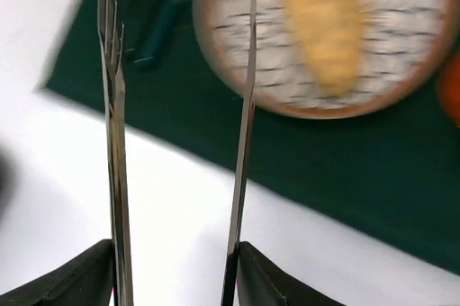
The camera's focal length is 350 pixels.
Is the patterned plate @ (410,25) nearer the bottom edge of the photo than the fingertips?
No.
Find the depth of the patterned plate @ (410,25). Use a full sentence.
The distance between the lens and the patterned plate is 29.9 cm.
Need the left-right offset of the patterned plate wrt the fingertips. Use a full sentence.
The side offset from the fingertips to the patterned plate works out to 19.5 cm to the right.
